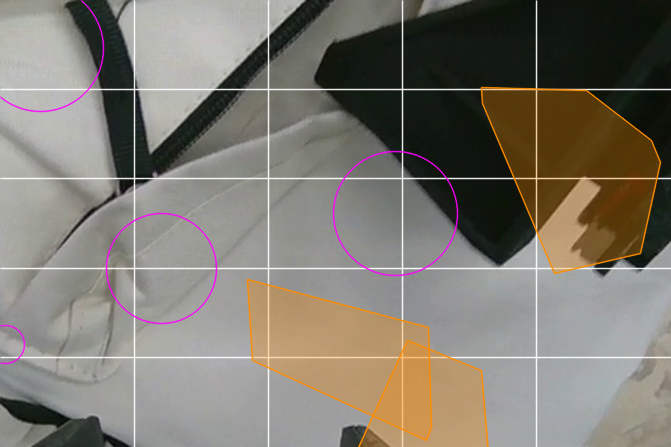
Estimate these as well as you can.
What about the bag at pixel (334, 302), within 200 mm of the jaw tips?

Yes

